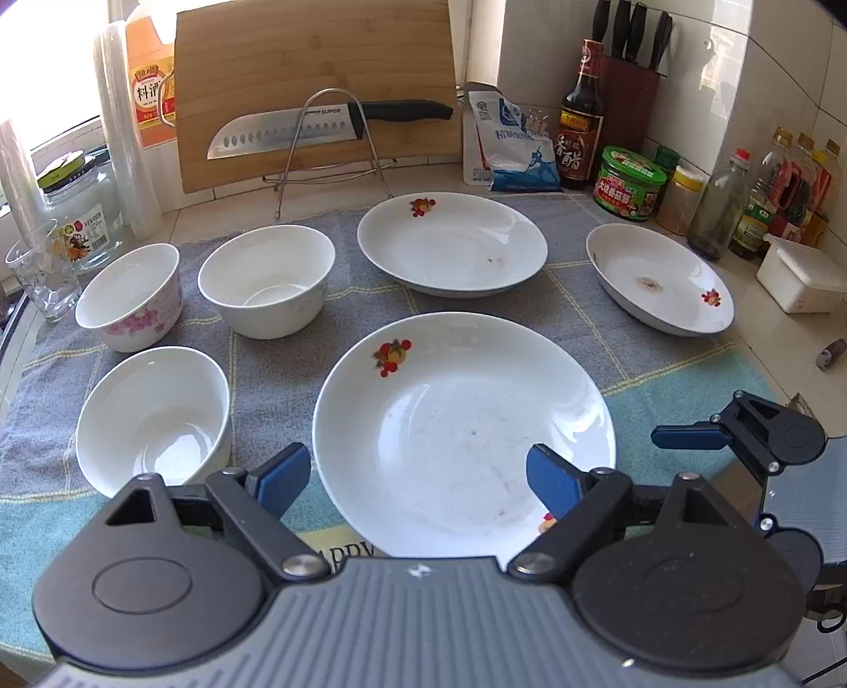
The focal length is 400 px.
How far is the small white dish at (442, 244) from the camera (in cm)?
37.9
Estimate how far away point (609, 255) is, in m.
0.399
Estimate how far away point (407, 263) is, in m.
0.382
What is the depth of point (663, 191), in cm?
48.9
